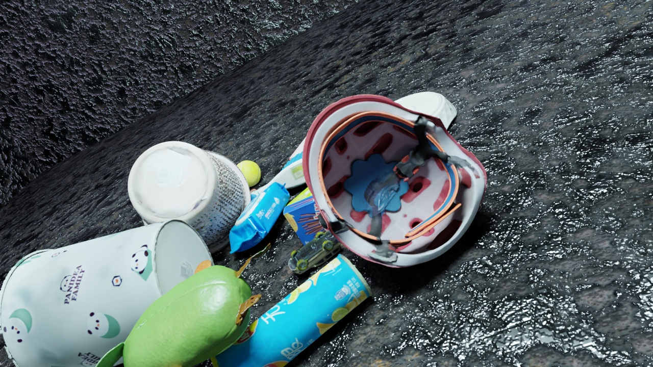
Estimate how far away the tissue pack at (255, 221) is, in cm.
90.6
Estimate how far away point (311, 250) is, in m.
0.73
